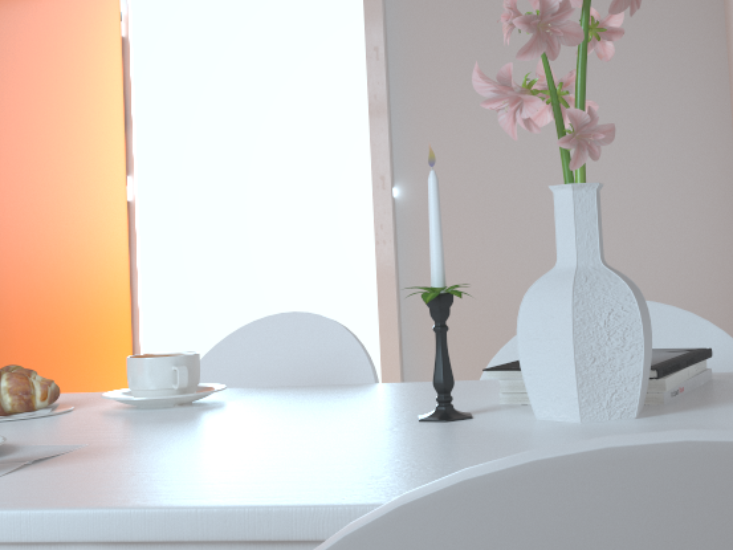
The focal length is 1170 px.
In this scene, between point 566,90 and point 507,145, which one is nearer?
point 566,90

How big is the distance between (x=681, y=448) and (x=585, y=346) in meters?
0.73

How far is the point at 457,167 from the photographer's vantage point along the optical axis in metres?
3.90

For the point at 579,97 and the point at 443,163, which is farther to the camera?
the point at 443,163

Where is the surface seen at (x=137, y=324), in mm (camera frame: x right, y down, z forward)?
(-793, 167, 4128)

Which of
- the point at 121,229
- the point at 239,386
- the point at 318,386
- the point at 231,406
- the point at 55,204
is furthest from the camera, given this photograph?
the point at 121,229

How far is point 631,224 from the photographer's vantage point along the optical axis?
3775mm

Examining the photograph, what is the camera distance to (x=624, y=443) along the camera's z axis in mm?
436

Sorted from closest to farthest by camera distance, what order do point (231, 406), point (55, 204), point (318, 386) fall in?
point (231, 406), point (318, 386), point (55, 204)

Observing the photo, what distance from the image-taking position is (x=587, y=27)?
1211 millimetres

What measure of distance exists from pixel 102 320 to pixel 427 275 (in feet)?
3.55

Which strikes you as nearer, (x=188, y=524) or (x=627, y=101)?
(x=188, y=524)

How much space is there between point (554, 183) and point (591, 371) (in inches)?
107

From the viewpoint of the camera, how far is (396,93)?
12.9 feet

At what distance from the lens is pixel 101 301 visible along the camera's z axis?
3.92m

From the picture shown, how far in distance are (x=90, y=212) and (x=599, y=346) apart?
2950 mm

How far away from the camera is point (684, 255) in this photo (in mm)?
3742

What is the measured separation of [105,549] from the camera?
88 cm

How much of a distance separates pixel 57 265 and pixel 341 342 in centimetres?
208

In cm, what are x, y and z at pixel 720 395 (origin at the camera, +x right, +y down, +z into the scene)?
(40, 14, 133)

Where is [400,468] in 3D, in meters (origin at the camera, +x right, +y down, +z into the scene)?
(0.03, 0.16, 0.97)

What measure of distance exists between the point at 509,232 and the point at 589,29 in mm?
2664

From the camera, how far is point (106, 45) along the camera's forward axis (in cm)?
400
